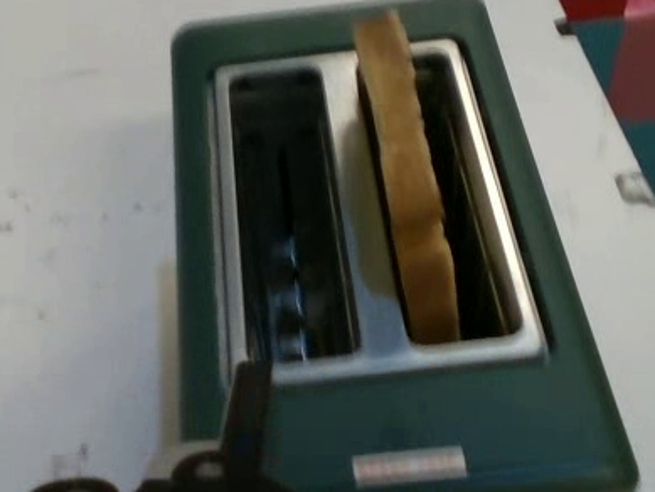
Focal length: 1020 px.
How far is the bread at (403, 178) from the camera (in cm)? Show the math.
True span ≈ 1.5 cm
Edges: (382, 183), (433, 173)
Apparent span = √((433 - 382)² + (183 - 173)²) = 52 px
Distance = focal length × true span / apparent span = 1020 × 1.5 / 52 = 29.4 cm
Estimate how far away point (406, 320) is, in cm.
31.7
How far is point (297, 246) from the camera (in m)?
0.440
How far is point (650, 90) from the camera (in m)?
1.086
